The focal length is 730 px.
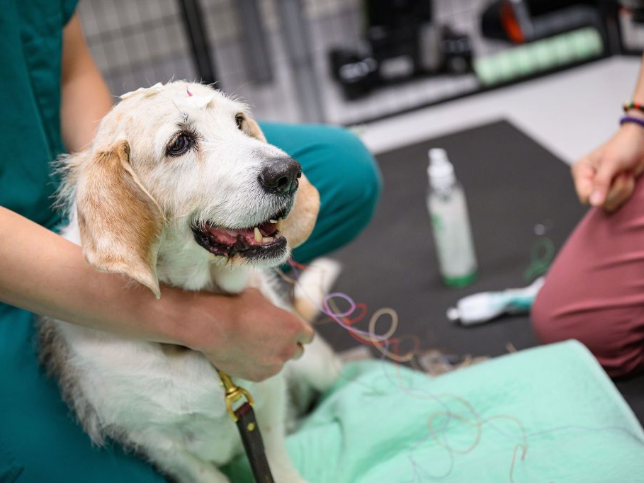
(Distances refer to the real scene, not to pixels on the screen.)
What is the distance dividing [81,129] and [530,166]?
1.48 m

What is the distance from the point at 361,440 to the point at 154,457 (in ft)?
1.12

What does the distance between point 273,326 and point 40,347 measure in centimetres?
35

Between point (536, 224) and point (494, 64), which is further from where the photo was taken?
point (494, 64)

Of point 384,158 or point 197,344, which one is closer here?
point 197,344

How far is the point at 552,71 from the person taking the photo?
120 inches

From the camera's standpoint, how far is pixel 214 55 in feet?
12.1

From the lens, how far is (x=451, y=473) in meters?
1.10

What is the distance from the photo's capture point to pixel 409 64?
330 cm

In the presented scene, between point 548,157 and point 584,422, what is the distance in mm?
1346

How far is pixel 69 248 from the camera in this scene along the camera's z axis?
941 mm

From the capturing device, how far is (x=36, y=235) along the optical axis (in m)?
0.93

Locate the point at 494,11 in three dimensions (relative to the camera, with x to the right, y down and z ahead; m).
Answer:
(0.76, -1.01, 3.23)

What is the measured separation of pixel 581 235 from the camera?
1386mm

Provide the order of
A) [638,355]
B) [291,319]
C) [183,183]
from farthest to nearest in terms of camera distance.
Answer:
[638,355] → [291,319] → [183,183]

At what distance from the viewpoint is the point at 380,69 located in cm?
330

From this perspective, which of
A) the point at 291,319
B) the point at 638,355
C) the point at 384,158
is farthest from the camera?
the point at 384,158

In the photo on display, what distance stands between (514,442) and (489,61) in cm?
223

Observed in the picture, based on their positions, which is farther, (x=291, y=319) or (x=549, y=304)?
(x=549, y=304)

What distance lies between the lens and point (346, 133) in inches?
57.8

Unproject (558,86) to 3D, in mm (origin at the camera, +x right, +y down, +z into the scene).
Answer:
(952, -625, 2941)

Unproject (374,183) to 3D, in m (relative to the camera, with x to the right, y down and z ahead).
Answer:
(0.10, -0.11, 1.45)

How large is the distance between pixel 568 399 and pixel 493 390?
12 cm
